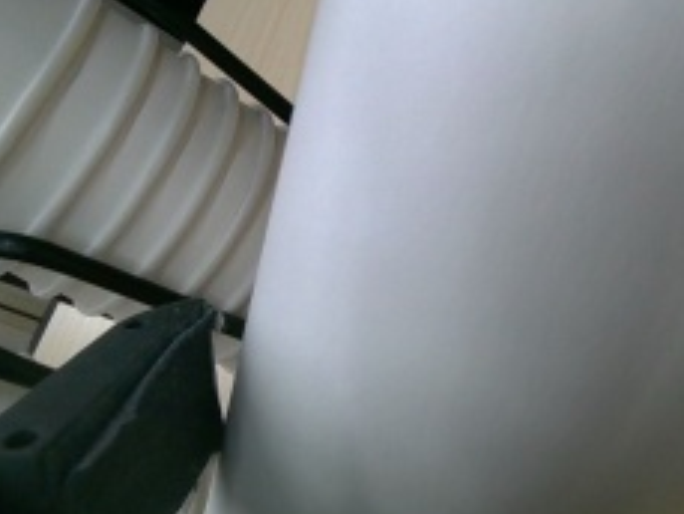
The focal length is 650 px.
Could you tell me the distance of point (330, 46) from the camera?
0.072 metres

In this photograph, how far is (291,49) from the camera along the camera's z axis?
0.439 meters

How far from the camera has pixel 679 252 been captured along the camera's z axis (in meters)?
0.057

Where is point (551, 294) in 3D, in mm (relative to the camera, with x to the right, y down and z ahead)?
(20, 4, 61)

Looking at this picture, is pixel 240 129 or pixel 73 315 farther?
pixel 73 315

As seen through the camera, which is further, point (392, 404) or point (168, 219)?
point (168, 219)

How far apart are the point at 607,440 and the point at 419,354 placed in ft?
0.074

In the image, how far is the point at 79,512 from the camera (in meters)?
0.064

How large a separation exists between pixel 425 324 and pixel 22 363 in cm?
12.9

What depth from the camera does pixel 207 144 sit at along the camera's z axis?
0.643 feet

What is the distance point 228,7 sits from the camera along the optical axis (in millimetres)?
584

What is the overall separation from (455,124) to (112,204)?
141 mm

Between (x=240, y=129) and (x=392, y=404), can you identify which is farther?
(x=240, y=129)

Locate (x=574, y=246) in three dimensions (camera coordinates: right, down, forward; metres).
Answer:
(0.022, -0.001, 0.059)

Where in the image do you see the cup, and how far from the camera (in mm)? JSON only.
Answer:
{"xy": [580, 225], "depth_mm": 58}

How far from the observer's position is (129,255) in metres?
0.189

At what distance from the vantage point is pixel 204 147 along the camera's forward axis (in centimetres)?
19.5

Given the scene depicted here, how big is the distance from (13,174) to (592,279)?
155mm
